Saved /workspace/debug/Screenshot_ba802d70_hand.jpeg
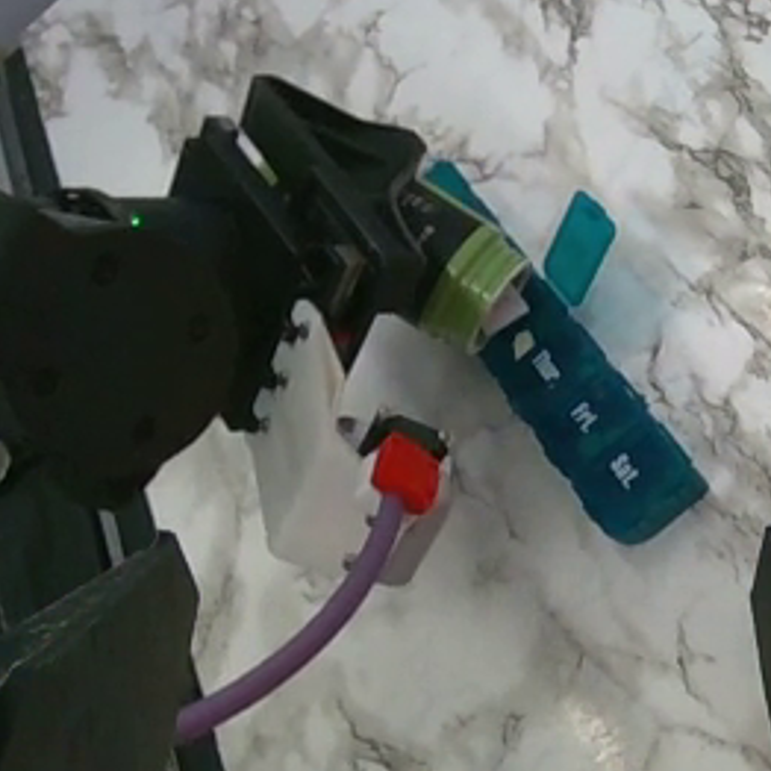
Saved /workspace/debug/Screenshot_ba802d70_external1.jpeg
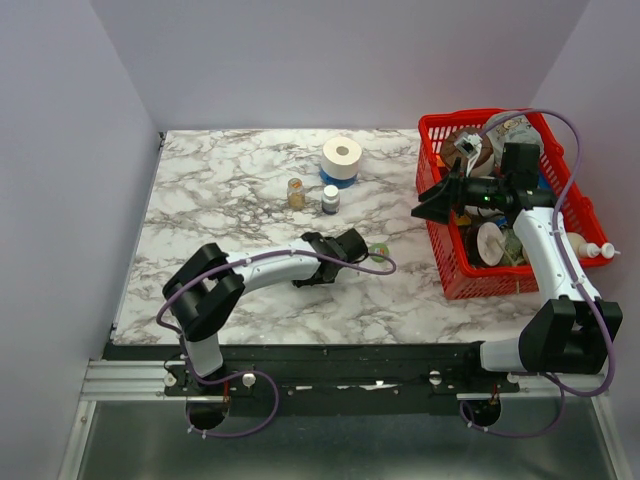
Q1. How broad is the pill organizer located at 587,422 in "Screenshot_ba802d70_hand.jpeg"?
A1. Around 40 mm.

